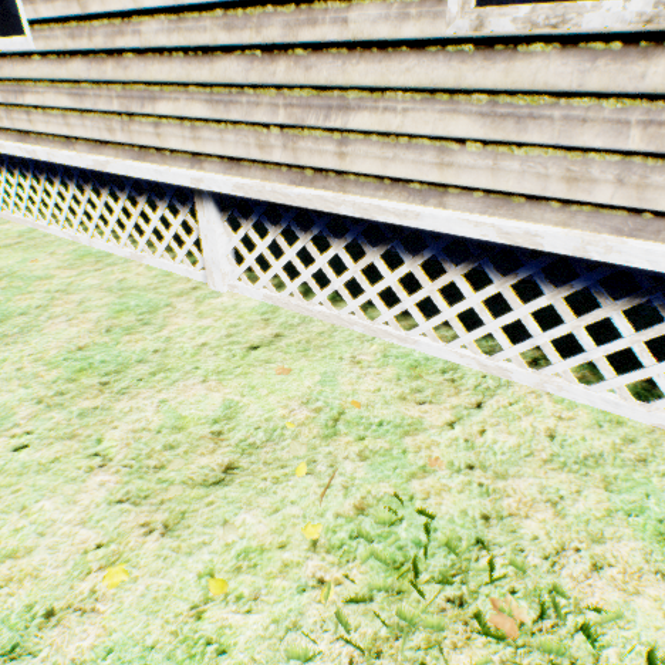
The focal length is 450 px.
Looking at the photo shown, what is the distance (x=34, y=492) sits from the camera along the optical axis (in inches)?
89.4

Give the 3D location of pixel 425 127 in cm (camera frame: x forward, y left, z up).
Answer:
(265, -53, 117)

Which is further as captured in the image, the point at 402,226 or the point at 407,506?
the point at 402,226

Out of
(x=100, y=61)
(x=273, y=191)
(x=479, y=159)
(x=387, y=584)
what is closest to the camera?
(x=387, y=584)

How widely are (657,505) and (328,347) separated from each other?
2.14 m

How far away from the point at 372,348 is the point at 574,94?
1950 mm

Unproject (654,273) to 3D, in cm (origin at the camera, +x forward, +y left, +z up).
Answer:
(243, -166, 30)

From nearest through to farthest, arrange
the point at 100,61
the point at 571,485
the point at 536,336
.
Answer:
the point at 571,485 → the point at 536,336 → the point at 100,61

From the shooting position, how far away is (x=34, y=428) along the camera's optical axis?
2.67 metres

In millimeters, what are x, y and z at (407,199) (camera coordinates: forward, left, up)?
(2901, -462, 833)

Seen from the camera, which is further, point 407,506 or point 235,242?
point 235,242

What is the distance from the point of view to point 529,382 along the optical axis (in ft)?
10.1

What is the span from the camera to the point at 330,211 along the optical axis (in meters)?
3.11

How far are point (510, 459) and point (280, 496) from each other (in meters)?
1.27

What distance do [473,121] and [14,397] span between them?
10.8 feet

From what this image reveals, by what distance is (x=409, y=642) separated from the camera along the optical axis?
5.63 feet

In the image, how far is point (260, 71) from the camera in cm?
305

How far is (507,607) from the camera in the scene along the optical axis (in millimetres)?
1799

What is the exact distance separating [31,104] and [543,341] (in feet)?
17.4

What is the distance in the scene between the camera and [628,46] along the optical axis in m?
2.06

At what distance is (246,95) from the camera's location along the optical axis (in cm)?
319

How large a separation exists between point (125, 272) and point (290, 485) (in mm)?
3354

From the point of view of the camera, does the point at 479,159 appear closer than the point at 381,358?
Yes
